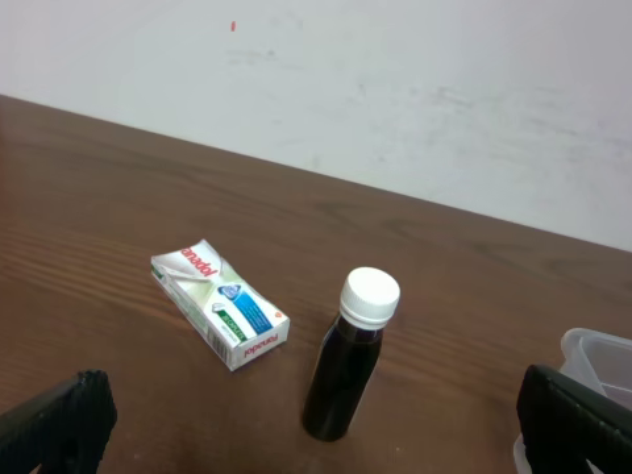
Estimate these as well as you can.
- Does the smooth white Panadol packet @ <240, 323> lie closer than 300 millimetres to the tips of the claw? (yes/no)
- Yes
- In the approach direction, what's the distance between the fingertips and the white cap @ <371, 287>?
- 118 millimetres
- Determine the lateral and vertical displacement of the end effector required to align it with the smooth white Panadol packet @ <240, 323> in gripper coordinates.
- Left 45 millimetres / down 110 millimetres
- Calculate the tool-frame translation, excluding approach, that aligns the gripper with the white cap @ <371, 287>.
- Right 35 millimetres / down 49 millimetres
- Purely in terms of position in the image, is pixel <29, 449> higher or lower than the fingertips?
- Lower
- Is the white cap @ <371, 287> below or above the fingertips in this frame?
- Above
